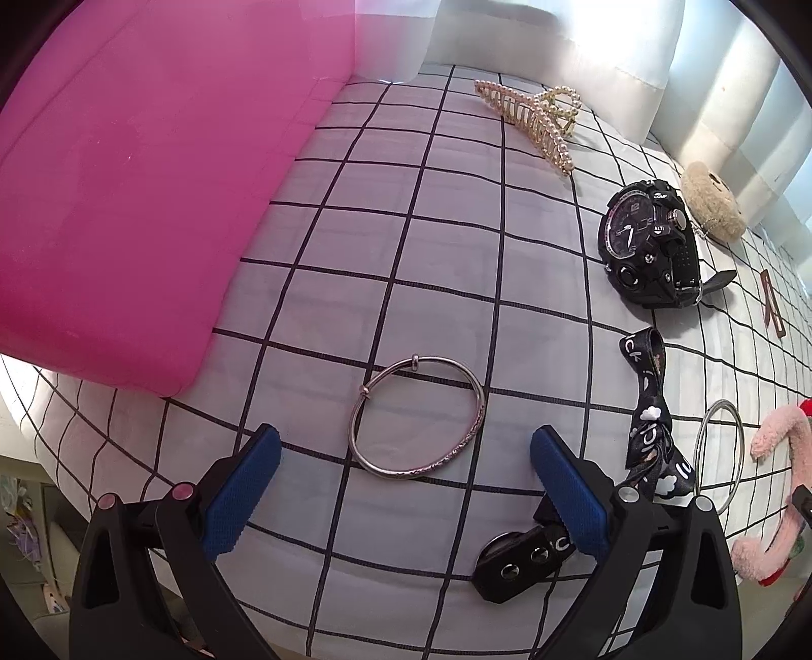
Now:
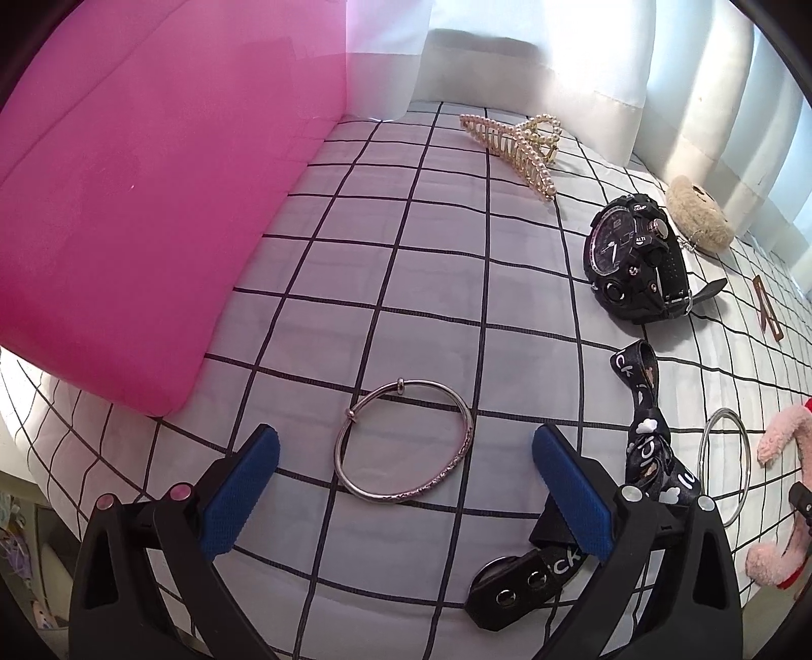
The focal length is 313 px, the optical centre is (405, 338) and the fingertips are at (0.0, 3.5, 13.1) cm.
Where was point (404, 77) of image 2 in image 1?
[417, 40]
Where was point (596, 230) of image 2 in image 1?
[612, 211]
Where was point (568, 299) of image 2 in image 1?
[581, 278]
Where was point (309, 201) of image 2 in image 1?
[318, 166]
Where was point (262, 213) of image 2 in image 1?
[269, 180]
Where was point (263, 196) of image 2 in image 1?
[270, 162]
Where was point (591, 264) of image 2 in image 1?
[606, 245]
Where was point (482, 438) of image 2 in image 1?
[493, 416]
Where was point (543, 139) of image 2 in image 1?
[561, 112]
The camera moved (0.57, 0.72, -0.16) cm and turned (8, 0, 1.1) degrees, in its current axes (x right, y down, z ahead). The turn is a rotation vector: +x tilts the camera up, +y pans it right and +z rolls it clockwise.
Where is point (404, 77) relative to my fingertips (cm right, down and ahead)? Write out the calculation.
Match in image 1: (417, 40)
Lens distortion: too large to triangulate
Depth ≈ 19.9 cm
Right of the camera ≈ -0.1 cm
Down from the camera ≈ -22.5 cm
Offset = (right, down, depth) - fingertips = (-0.1, -22.5, 19.9) - (0.0, 3.5, 13.1) = (-0.1, -26.0, 6.8) cm
Would the fingertips close on that exact spot? no
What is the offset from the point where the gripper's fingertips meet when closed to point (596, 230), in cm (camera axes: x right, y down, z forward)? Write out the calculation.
Match in image 1: (612, 211)
Lens distortion: too large to triangulate
Depth ≈ 13.7 cm
Right of the camera ≈ 10.1 cm
Down from the camera ≈ -5.8 cm
Offset = (right, down, depth) - fingertips = (10.1, -5.8, 13.7) - (0.0, 3.5, 13.1) = (10.1, -9.3, 0.6) cm
Would the fingertips close on that exact spot? no
